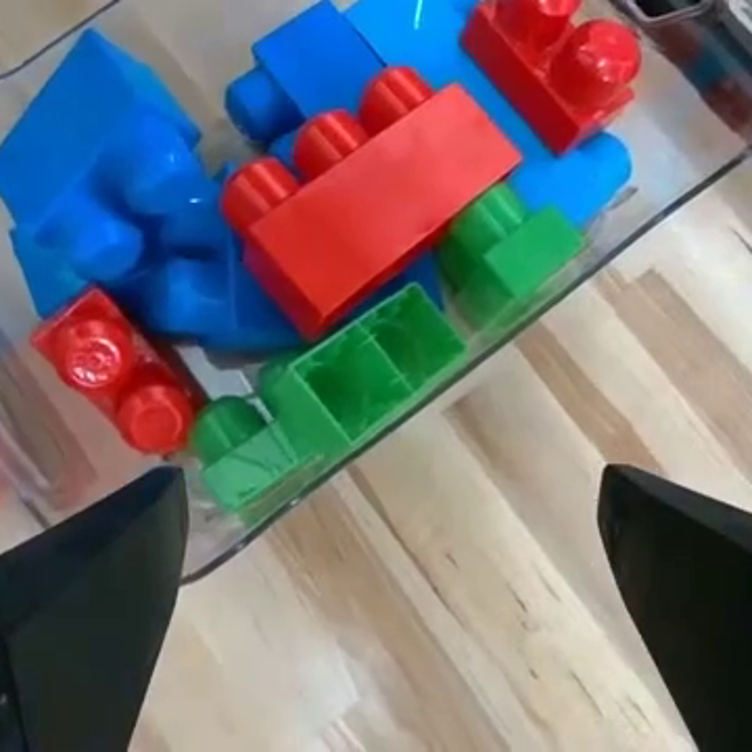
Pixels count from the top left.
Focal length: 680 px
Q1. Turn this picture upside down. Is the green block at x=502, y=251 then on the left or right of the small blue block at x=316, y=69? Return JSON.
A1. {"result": "left"}

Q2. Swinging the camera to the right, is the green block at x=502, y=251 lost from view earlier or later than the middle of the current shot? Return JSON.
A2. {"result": "later"}

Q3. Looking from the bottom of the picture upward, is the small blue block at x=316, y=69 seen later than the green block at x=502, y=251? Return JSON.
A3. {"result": "yes"}

